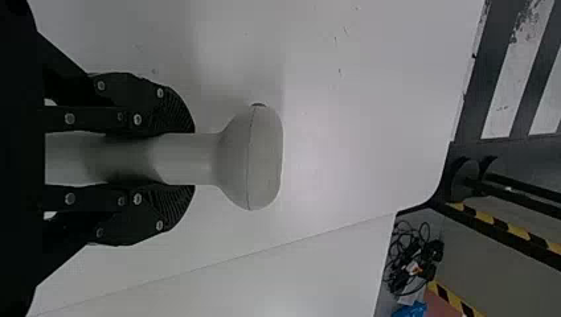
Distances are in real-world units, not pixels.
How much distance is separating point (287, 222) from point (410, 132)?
191 millimetres

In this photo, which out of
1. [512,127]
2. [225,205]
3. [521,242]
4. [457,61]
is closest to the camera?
[225,205]

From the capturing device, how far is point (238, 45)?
0.220 meters

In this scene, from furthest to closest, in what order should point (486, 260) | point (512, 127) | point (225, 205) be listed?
point (512, 127) > point (486, 260) > point (225, 205)

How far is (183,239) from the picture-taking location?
0.246m

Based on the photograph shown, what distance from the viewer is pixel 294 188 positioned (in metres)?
0.290

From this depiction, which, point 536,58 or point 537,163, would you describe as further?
point 537,163

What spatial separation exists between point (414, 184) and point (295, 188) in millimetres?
199

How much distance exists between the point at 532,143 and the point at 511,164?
30.8 cm

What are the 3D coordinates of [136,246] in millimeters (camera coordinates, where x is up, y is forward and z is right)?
(-71, 228, -118)

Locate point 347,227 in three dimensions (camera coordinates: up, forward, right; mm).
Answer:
(-102, 416, 90)

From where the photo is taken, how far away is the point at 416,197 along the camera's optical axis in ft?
1.337

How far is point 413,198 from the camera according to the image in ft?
1.331

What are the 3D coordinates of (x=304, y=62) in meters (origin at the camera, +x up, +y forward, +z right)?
(0.083, 0.253, 0.018)

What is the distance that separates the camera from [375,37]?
283mm

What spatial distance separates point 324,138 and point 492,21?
1.915m

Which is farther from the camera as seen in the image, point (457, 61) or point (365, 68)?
point (457, 61)

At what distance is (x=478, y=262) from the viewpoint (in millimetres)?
1860

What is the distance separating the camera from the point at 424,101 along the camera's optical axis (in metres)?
0.350

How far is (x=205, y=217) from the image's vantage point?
0.819ft

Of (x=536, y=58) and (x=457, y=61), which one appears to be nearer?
(x=457, y=61)

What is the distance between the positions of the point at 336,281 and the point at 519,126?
2.501 m

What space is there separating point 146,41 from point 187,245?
0.165m
